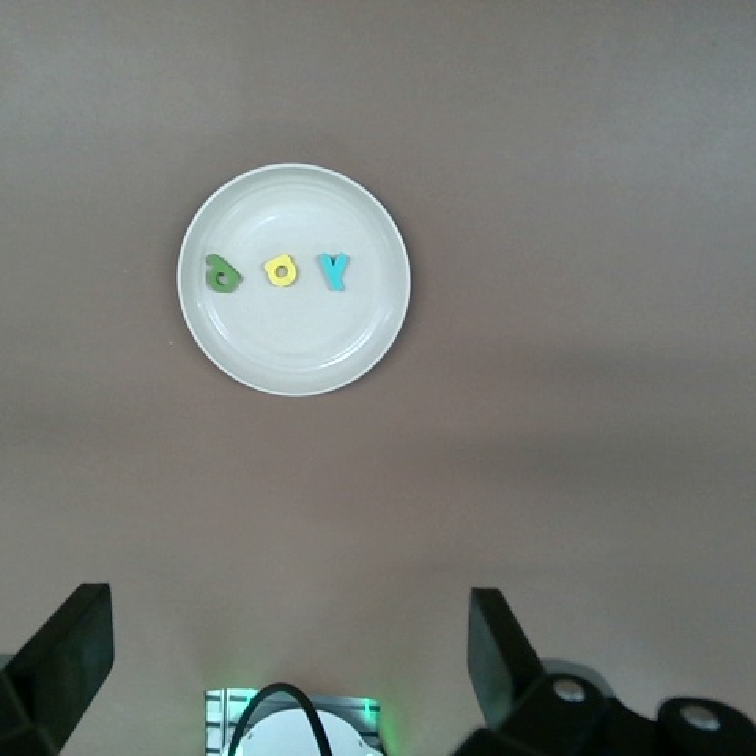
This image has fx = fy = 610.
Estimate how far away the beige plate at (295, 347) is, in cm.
52.1
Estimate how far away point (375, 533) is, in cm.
61.4
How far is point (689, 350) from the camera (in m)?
0.553
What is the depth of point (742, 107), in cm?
49.4
